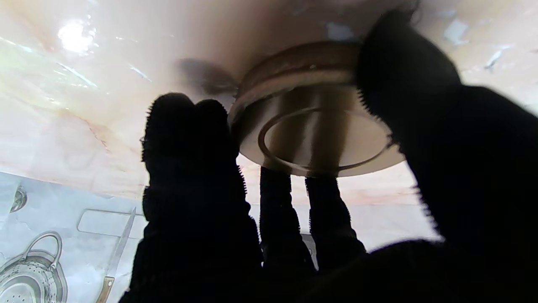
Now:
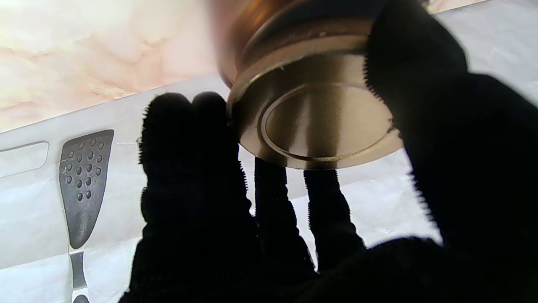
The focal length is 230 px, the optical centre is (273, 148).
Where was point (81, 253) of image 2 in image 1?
out of view
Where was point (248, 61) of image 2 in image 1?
moved
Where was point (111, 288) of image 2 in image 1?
out of view
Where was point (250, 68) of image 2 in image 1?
moved
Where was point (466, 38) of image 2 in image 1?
out of view
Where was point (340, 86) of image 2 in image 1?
moved
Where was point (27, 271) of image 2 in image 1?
out of view
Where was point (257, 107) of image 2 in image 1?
moved
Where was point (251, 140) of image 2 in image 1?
moved
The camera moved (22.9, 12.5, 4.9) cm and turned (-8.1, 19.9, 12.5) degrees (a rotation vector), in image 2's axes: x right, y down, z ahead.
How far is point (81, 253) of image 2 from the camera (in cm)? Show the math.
In image 1: out of view, so can't triangulate
Depth by eye ≈ 31.1 cm
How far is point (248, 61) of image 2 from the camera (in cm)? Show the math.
In image 1: it moved, so can't triangulate
Depth by eye ≈ 8.8 cm
